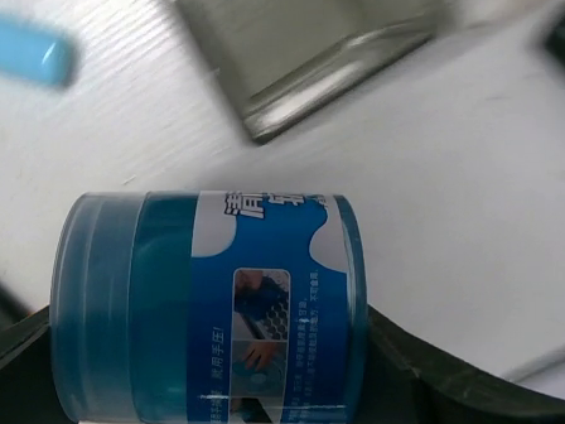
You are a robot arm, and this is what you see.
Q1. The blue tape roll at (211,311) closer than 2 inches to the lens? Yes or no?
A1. no

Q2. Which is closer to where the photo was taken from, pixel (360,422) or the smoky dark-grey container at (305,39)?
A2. pixel (360,422)

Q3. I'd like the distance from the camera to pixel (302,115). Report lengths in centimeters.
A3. roughly 23.8 centimeters

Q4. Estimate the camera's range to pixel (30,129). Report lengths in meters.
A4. roughly 0.224 meters

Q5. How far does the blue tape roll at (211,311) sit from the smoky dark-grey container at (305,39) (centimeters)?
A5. roughly 16.0 centimeters

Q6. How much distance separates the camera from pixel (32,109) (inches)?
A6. roughly 8.7 inches

